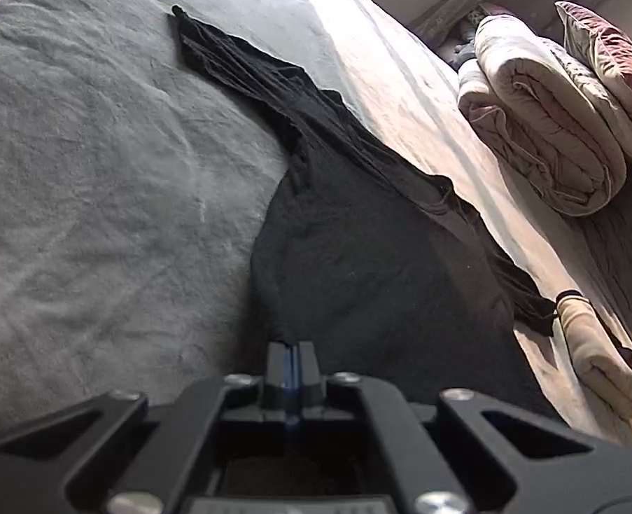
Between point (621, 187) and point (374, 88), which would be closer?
point (374, 88)

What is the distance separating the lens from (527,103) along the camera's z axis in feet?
3.947

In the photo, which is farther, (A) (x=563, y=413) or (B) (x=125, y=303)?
(A) (x=563, y=413)

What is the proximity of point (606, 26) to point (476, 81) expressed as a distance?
497 millimetres

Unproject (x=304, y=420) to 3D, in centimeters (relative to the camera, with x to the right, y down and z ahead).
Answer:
(-0.2, 3.4, 10.4)

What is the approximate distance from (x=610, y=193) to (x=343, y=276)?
116.0 cm

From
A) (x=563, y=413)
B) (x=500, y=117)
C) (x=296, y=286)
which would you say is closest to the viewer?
(x=296, y=286)

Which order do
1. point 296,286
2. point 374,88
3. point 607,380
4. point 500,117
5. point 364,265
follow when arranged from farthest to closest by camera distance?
point 500,117, point 374,88, point 607,380, point 364,265, point 296,286

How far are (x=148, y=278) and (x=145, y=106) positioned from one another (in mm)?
168

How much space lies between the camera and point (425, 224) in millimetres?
617

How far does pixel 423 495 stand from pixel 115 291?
0.233 m

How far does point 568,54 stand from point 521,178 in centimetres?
61.1

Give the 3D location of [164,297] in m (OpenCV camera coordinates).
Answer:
(-0.086, 0.023, 0.288)

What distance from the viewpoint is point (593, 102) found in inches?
47.02

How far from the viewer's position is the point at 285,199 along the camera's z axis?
42.9 cm

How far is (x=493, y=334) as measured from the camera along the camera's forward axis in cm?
55.3

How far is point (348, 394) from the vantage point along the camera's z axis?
0.108 meters

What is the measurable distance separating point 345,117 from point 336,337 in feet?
1.183

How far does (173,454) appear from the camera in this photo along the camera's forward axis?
0.075 metres

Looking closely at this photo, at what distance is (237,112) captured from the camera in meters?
0.478

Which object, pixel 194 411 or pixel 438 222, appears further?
pixel 438 222

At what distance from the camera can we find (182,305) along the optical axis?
0.967ft

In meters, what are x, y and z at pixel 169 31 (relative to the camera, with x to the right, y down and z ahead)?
(-0.153, -0.235, 0.498)
